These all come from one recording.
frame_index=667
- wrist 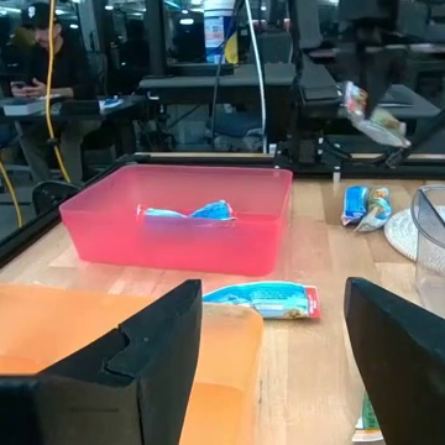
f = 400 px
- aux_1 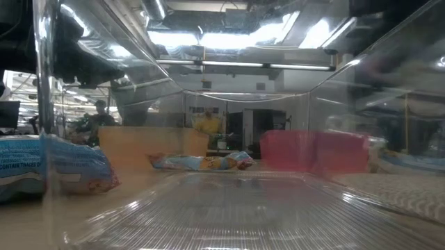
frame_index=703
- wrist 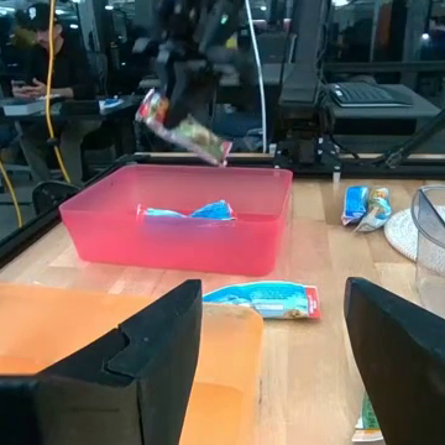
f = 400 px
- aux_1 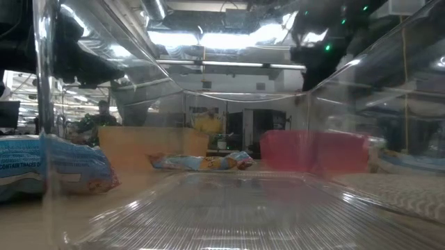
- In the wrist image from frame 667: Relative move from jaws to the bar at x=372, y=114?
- Right by 6.0 in; up by 0.7 in; forward by 15.8 in.
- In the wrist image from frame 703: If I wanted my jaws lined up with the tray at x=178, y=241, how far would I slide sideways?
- Left by 3.0 in.
